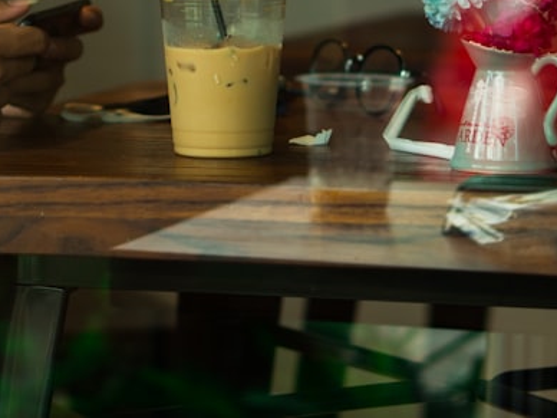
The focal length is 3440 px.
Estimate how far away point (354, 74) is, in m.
2.18
